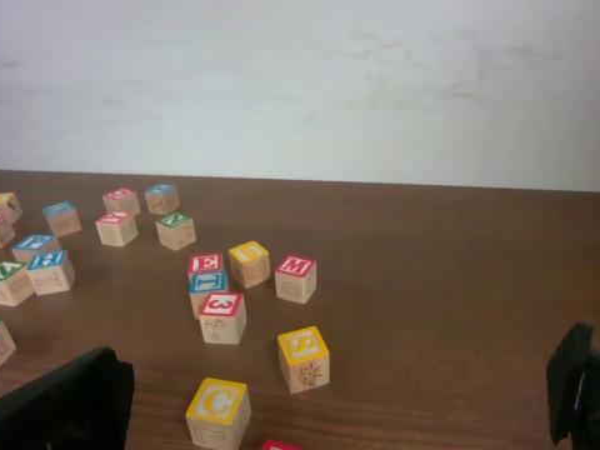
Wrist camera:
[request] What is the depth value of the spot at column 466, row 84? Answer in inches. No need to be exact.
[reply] 21in.
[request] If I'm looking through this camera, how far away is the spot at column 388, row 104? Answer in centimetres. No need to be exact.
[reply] 56cm.
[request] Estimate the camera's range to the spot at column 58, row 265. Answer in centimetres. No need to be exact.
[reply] 40cm.
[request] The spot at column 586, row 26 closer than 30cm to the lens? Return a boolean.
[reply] False
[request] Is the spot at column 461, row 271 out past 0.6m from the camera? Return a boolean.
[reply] False
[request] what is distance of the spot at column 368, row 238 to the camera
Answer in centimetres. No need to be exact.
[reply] 48cm.
